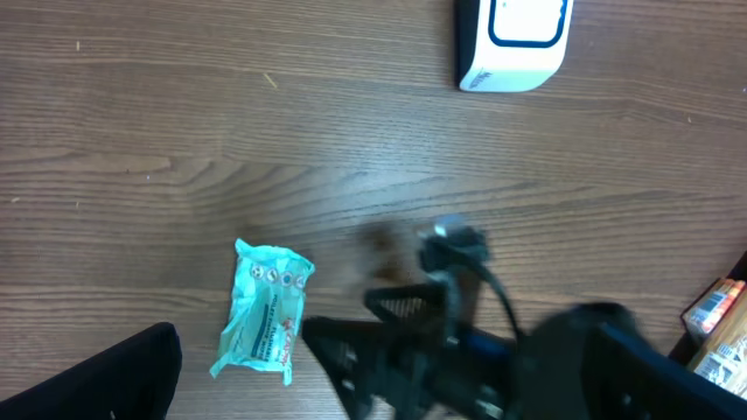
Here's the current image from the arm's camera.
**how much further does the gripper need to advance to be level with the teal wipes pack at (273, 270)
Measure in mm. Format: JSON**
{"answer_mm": 220}

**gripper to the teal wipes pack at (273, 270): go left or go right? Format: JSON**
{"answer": "left"}

